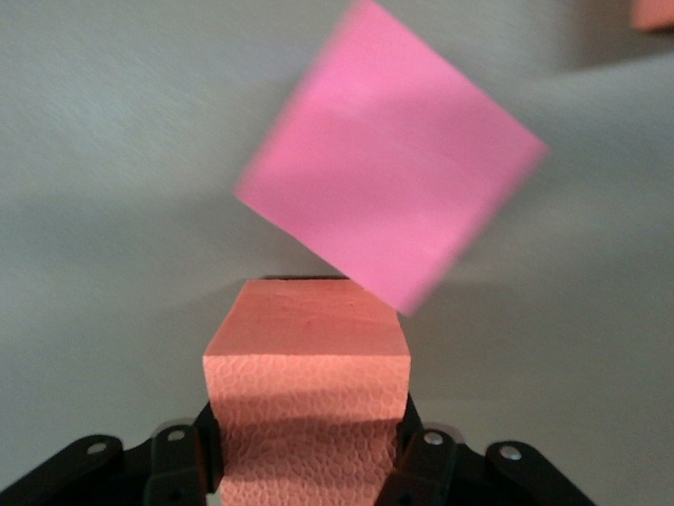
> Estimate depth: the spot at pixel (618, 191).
Depth: 16.4cm.
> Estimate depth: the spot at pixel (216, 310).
Depth: 18.7cm.
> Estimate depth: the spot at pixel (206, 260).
Depth: 18.0cm.
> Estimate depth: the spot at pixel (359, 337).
Depth: 12.7cm.
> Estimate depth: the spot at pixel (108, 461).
Depth: 10.3cm.
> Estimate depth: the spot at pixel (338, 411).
Depth: 12.2cm.
